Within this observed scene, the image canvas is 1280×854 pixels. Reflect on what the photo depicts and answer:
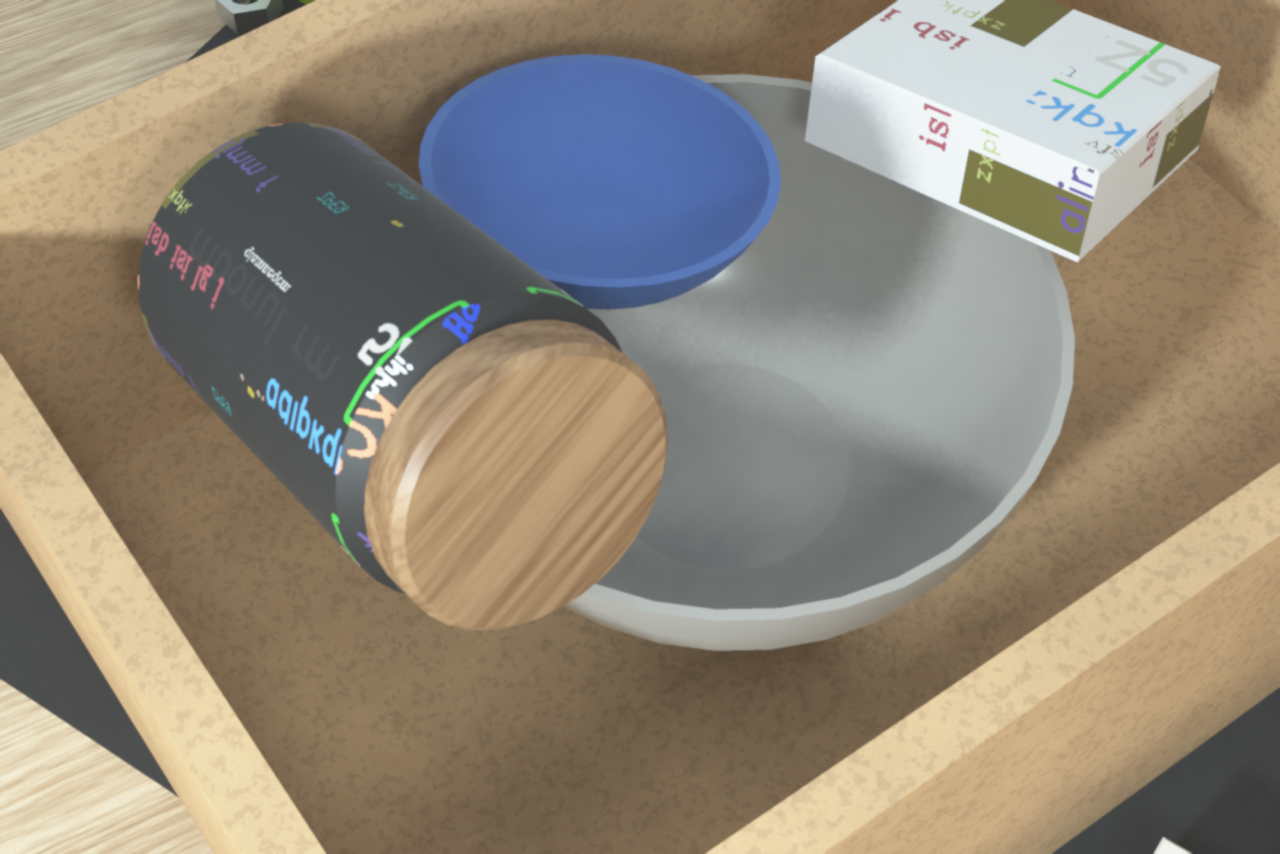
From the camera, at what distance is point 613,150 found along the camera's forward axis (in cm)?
55.4

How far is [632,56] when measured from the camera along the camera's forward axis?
1.938 feet

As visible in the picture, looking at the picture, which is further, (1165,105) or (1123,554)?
(1123,554)

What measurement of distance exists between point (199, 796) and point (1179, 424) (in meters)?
0.307

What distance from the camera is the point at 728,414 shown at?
57.9 centimetres

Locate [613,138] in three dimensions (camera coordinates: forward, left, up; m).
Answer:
(0.554, 0.007, 0.080)

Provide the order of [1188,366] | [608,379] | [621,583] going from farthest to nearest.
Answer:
[1188,366], [621,583], [608,379]

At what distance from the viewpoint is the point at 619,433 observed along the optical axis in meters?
0.413

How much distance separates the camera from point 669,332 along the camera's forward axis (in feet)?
1.942

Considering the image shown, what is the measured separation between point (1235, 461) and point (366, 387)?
28.7 centimetres

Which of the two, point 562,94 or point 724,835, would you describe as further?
point 562,94

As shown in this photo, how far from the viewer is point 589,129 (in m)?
0.553

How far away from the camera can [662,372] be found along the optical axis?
58.7 cm

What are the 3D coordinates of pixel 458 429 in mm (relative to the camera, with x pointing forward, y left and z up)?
(387, 35, 0)

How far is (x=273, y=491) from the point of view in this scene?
57.1 centimetres

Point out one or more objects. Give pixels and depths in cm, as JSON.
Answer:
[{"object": "box", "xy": [1013, 112], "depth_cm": 50.5}, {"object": "jar", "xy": [403, 375], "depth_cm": 39.6}]

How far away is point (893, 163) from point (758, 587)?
120 millimetres

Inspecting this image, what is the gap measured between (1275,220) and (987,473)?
0.155m
